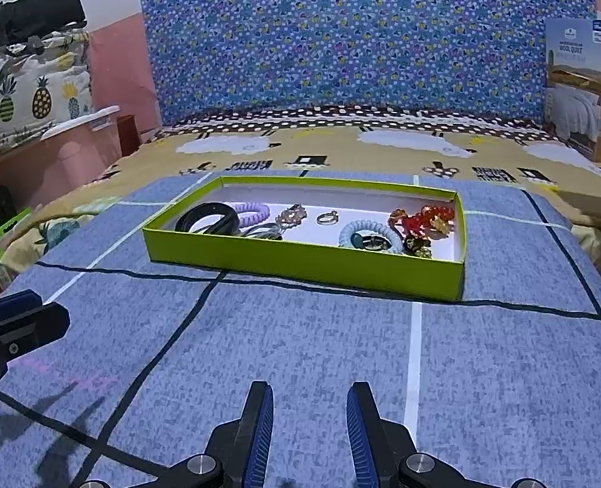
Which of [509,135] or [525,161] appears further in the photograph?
[509,135]

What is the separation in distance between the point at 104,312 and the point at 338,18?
4.651ft

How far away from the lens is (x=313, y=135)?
110.1 cm

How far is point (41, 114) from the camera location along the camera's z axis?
2.929 ft

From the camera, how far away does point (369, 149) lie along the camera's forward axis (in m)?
0.926

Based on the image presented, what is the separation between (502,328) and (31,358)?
1.132ft

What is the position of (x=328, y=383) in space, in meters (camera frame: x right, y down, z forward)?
(0.015, 0.076, 0.192)

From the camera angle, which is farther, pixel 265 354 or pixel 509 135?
pixel 509 135

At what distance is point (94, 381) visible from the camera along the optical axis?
199 mm

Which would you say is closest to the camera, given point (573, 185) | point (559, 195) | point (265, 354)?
point (265, 354)

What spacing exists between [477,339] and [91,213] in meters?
0.728

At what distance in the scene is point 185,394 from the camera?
0.620 feet

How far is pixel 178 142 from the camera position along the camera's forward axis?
3.920 feet

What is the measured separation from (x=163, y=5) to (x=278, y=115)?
2.535ft

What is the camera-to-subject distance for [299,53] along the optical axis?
136.3cm

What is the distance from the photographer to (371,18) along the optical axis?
4.084 feet

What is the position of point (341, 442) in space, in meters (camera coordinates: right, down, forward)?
(0.020, 0.094, 0.158)

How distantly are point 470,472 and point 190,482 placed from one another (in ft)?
0.443

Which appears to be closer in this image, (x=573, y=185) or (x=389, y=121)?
(x=573, y=185)

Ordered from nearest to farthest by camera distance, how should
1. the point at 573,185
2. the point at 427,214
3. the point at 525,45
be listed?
1. the point at 427,214
2. the point at 573,185
3. the point at 525,45

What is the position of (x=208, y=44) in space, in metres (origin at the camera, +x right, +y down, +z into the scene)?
(-0.389, -0.869, 1.385)

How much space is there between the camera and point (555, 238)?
1.066ft

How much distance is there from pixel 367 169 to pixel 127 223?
1.667 feet
